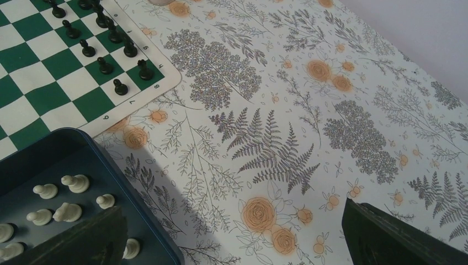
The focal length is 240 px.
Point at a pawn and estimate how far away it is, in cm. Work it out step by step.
Position in the image: (76, 182)
Endpoints: (62, 183), (89, 183)
Span in pixels = 89 - 62 = 27 px
True span ≈ 2.8 cm
Depth = focal length · true span / span in pixels = 240 · 2.8 / 27 = 24.9 cm
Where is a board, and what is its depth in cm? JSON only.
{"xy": [59, 95], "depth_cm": 29.0}
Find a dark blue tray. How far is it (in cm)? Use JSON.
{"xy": [65, 154], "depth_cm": 26.0}
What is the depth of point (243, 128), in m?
0.314
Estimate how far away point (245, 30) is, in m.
0.376
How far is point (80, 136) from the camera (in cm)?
24.3
